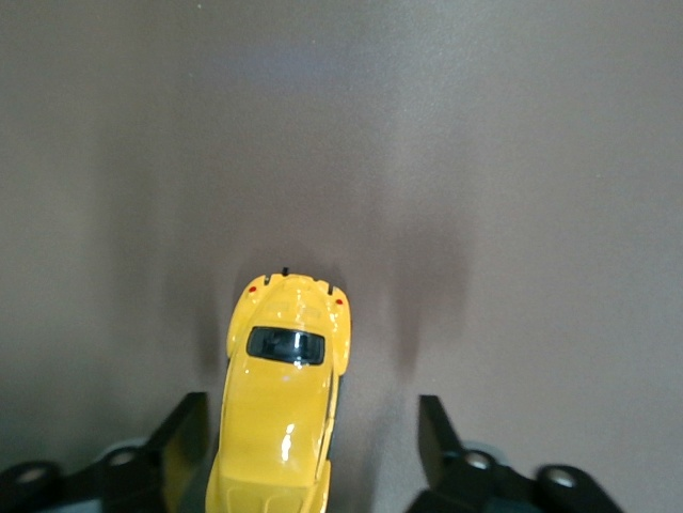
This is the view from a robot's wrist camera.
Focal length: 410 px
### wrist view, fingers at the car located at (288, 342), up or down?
Up.

